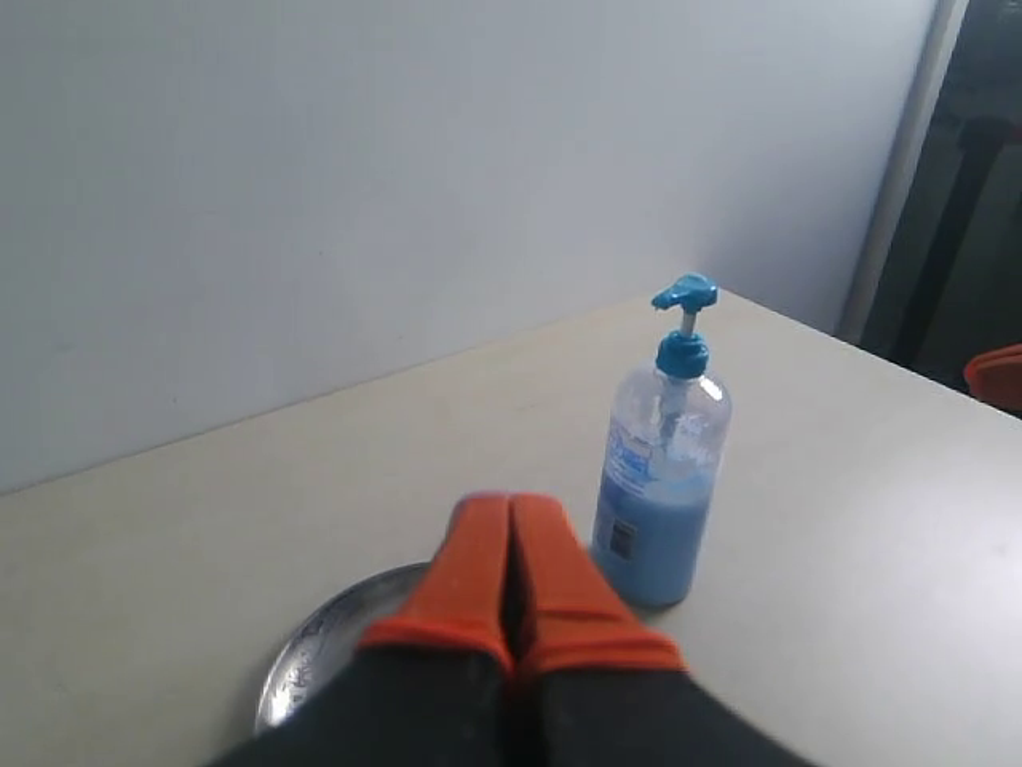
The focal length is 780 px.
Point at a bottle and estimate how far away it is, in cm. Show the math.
Location: (673, 408)
Edges: (610, 426), (720, 452)
Size in pixels = √((720 − 610)² + (452 − 426)²) = 113 px
Real size ≈ 7.9 cm
Depth = focal length × real size / size in pixels = 780 × 7.9 / 113 = 54.5 cm
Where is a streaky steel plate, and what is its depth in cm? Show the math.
Location: (321, 647)
Edges: (257, 711), (401, 567)
Size in pixels = √((401 − 257)² + (711 − 567)²) = 204 px
Real size ≈ 14.0 cm
Depth = focal length × real size / size in pixels = 780 × 14.0 / 204 = 53.5 cm
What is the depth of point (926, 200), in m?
1.641
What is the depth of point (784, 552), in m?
0.673
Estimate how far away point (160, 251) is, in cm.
67.2
